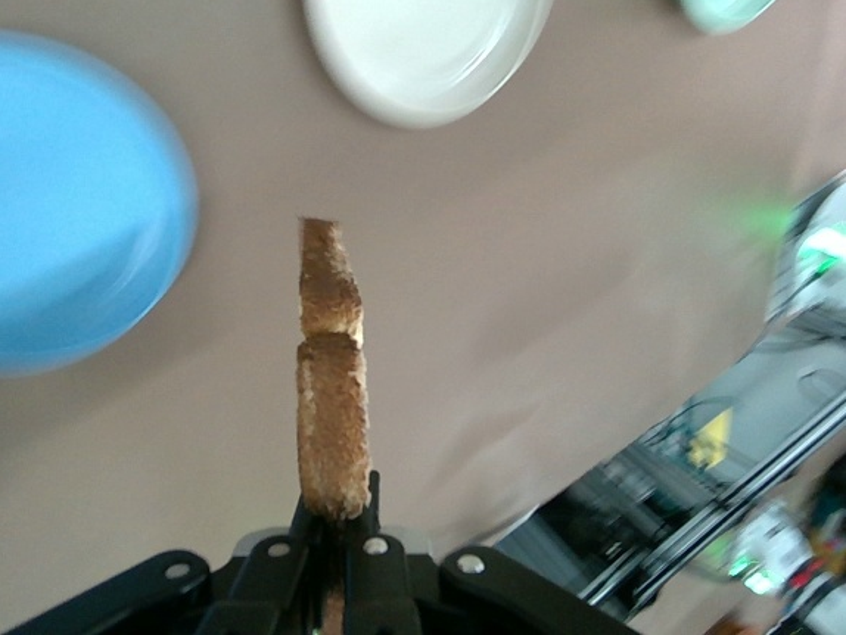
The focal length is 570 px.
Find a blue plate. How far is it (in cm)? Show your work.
Location: (27, 201)
Edge pixels: (50, 41), (50, 367)
Span in pixels = 367 - 41 = 326 px
Real span ≈ 20.8 cm
Distance = focal length · real span / span in pixels = 570 · 20.8 / 326 = 36.4 cm
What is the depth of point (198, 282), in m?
0.432
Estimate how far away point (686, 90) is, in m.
0.610
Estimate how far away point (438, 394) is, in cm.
62.3
